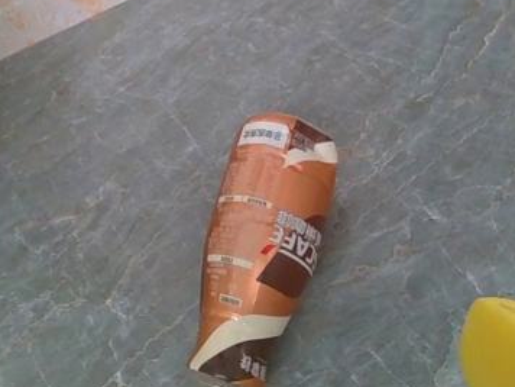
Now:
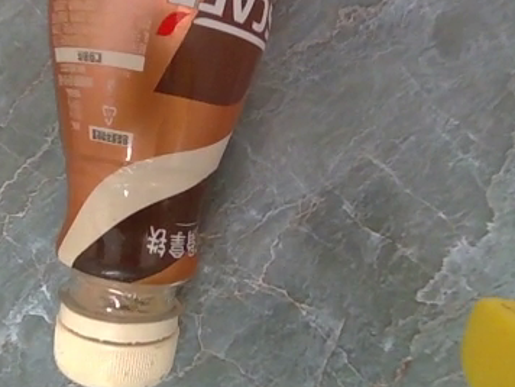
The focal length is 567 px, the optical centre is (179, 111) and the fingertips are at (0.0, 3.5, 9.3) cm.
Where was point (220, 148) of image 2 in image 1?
[284, 321]
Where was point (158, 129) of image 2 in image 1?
[255, 300]
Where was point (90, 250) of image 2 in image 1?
[210, 361]
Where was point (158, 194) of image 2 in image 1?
[250, 336]
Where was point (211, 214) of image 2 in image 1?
[273, 372]
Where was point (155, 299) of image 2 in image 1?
out of view
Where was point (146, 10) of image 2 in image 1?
[257, 241]
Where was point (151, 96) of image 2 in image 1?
[253, 282]
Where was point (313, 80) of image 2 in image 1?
[338, 302]
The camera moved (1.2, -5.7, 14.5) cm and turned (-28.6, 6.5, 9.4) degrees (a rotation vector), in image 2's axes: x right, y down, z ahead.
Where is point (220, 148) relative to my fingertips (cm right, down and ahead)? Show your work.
In image 1: (284, 321)
Lens distortion: small
With the camera's turn undone = (284, 321) rotated by (28.6, -6.5, -9.4) degrees = (222, 15)
Parallax in y = 15 - 148 = -133 px
Pixels from centre = 15 - 111 = -96 px
Depth = (focal length × move down - pixels from centre × move ahead) / parallax = (567 × (-5.7) - (-96) × 14.5) / (-133) = (-3231.9 - (-1392)) / (-133) = -1839.9 / (-133) = 13.8 cm
Right of the camera = (x - centre x) × depth / focal length = (220 - 179) × 13.8 / 567 = 1.0 cm
Down from the camera = (y - centre y) × depth / focal length = (148 - 111) × 13.8 / 567 = 0.9 cm
Offset = (right, down, depth) - fingertips = (1.0, 0.9, 13.8) - (0.0, 3.5, 9.3) = (1.0, -2.6, 4.5) cm
Is that point where the fingertips would close? no
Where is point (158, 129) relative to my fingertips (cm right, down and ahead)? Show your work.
In image 1: (255, 300)
Lens distortion: small
With the camera's turn undone = (255, 300) rotated by (28.6, -6.5, -9.4) degrees = (193, 1)
Parallax in y = 1 - 129 = -128 px
Pixels from centre = 1 - 111 = -110 px
Depth = (focal length × move down - pixels from centre × move ahead) / parallax = (567 × (-5.7) - (-110) × 14.5) / (-128) = (-3231.9 - (-1595)) / (-128) = -1636.9 / (-128) = 12.8 cm
Right of the camera = (x - centre x) × depth / focal length = (158 - 179) × 12.8 / 567 = -0.5 cm
Down from the camera = (y - centre y) × depth / focal length = (129 - 111) × 12.8 / 567 = 0.4 cm
Offset = (right, down, depth) - fingertips = (-0.5, 0.4, 12.8) - (0.0, 3.5, 9.3) = (-0.5, -3.1, 3.5) cm
Is that point where the fingertips would close? no
